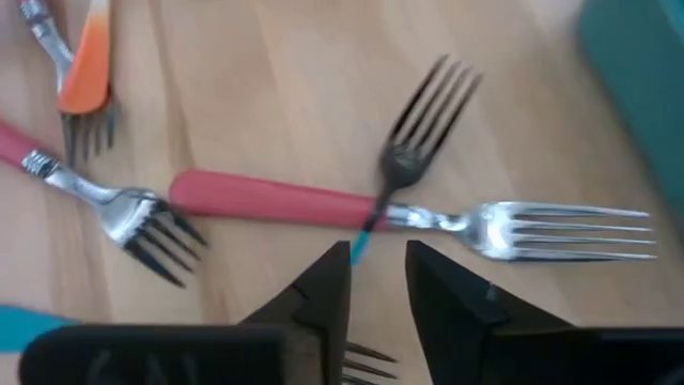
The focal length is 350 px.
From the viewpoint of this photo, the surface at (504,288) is 6 inches away.
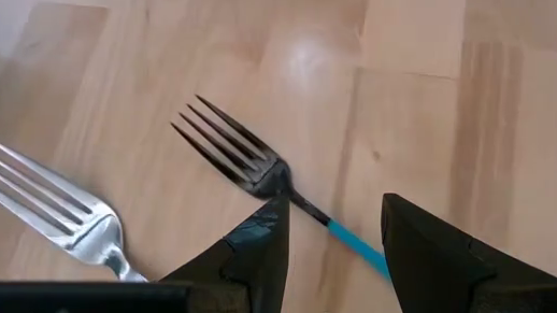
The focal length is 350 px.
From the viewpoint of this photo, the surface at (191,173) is 7 inches away.
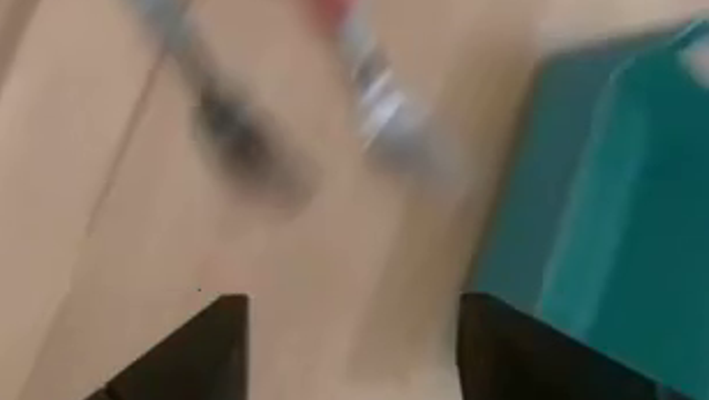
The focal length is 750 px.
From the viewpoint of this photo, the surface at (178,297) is 11 inches away.
